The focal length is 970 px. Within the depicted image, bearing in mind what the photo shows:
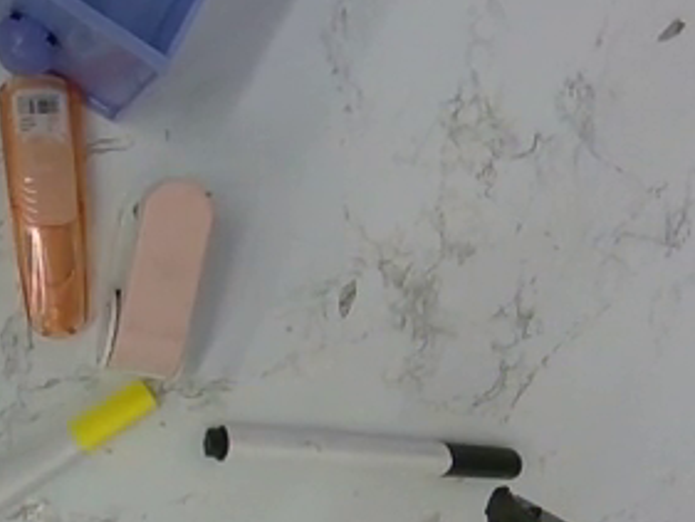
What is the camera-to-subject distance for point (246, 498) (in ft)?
1.120

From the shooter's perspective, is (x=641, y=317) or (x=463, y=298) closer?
(x=463, y=298)

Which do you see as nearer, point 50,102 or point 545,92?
point 50,102

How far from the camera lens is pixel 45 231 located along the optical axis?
31.1 centimetres

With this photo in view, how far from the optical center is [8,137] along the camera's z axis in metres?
0.311

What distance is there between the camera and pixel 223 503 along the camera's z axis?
1.111 feet

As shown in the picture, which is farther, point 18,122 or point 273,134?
point 273,134

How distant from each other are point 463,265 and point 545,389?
2.34 inches

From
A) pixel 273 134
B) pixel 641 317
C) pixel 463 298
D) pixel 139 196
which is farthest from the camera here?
pixel 641 317

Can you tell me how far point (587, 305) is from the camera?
0.397 meters

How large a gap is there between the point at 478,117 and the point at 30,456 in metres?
0.208

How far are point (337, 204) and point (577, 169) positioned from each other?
101 millimetres

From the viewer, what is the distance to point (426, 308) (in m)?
0.372

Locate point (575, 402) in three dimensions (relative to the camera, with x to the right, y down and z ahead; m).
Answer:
(0.089, 0.056, 0.392)

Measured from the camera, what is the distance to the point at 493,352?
0.381 meters

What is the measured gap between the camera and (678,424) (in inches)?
16.12

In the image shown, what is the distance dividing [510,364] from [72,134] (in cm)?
18.6

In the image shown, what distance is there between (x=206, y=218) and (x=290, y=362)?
7.4 cm

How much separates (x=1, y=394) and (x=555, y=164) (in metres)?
0.227

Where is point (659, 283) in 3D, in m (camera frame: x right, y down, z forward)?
(0.124, 0.010, 0.410)

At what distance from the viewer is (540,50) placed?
0.396m

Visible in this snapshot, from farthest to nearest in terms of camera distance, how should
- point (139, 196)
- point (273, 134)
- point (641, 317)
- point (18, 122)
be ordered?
point (641, 317), point (273, 134), point (139, 196), point (18, 122)

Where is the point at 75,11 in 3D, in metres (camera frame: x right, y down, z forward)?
(-0.072, -0.066, 0.258)
